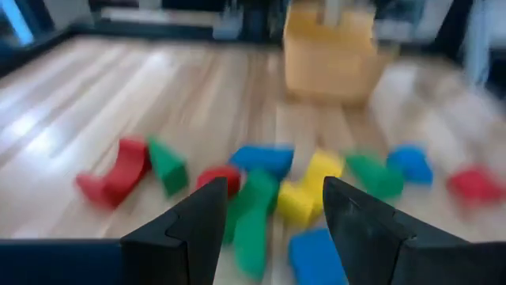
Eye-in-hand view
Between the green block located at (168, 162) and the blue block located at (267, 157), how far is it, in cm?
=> 9.0 cm
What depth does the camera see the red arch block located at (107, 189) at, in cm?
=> 20.3 cm
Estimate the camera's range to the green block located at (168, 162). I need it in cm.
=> 21.8 cm
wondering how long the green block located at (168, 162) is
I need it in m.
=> 0.055 m
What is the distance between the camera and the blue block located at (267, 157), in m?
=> 0.244 m
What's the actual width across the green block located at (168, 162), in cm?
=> 2.4 cm
